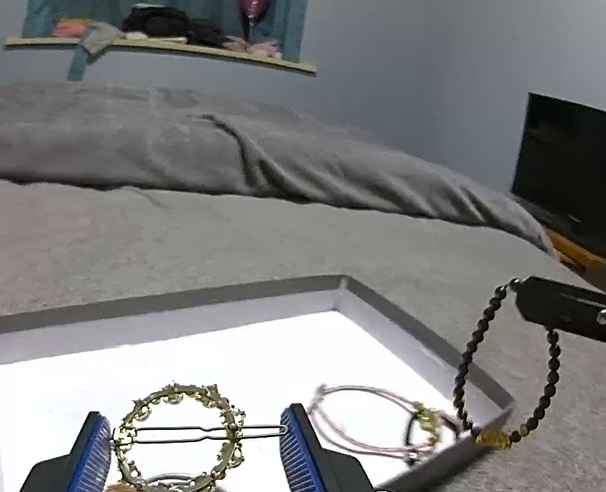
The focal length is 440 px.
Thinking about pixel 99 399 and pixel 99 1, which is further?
pixel 99 1

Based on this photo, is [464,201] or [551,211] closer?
[464,201]

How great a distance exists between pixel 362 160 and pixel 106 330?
2.130ft

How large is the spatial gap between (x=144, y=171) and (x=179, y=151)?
0.225 feet

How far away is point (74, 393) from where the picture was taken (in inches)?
8.71

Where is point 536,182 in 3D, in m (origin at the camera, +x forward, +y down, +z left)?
(1.588, -0.280, -0.950)

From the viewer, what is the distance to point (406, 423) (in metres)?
0.261

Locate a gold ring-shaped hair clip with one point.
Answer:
(179, 444)

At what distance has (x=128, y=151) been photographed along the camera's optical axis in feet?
2.185

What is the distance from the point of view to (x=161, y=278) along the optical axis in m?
0.389

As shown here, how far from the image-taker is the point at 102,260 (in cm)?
40.1

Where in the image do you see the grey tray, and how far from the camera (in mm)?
[125,310], 273 mm

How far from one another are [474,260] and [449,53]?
207.0 cm

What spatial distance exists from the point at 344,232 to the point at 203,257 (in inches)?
9.73

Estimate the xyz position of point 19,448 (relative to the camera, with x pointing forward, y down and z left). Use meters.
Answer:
(0.170, 0.101, 0.139)

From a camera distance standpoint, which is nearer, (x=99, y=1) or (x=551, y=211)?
(x=551, y=211)

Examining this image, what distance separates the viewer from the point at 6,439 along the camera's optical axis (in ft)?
0.565

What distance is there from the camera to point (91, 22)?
1828 millimetres

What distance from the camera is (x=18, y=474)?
0.509 feet

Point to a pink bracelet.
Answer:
(369, 423)
